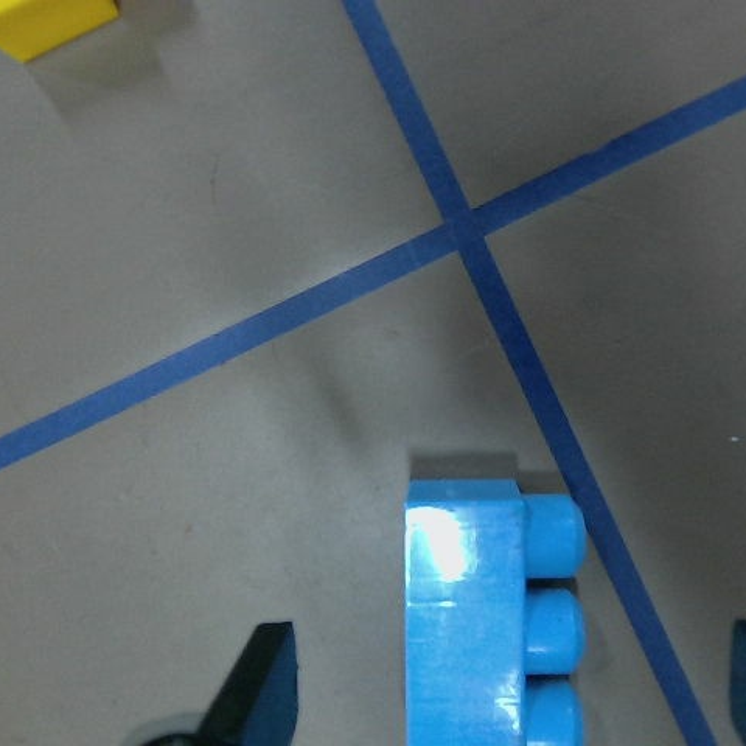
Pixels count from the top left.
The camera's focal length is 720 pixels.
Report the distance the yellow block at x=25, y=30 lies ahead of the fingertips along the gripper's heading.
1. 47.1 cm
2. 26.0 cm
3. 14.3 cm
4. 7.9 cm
4
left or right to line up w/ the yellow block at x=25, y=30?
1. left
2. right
1
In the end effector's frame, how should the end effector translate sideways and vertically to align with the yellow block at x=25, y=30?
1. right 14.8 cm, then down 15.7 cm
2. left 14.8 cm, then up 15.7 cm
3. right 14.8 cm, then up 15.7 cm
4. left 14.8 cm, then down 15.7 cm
2
